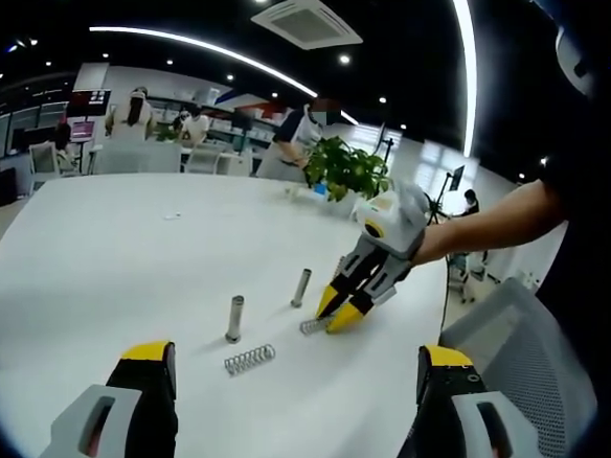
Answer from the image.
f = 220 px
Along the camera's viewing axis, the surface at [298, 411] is 0.146 m out.
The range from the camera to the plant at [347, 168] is 0.865 m.
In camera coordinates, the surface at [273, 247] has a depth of 0.469 m.
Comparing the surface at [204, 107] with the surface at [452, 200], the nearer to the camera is the surface at [452, 200].
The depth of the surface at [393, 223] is 0.218 m.
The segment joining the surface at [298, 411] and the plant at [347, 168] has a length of 0.844 m.
